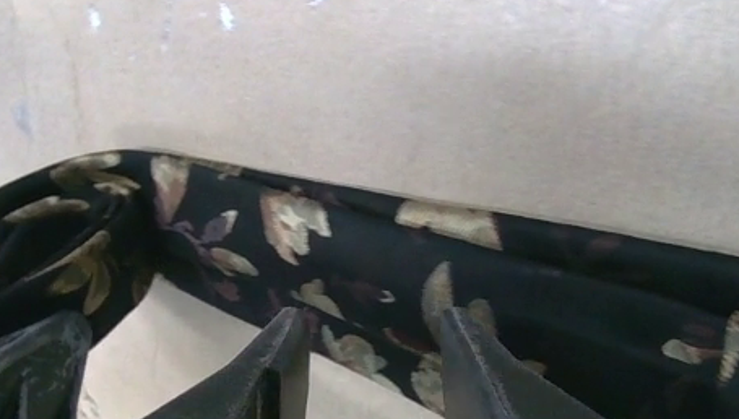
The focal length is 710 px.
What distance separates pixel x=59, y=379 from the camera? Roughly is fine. about 8 in
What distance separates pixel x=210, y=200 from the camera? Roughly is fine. about 8 in
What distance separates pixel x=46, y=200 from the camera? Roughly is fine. about 9 in
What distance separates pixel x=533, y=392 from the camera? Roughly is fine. about 4 in
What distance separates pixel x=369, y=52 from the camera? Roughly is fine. about 7 in
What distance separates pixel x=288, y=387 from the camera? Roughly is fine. about 4 in
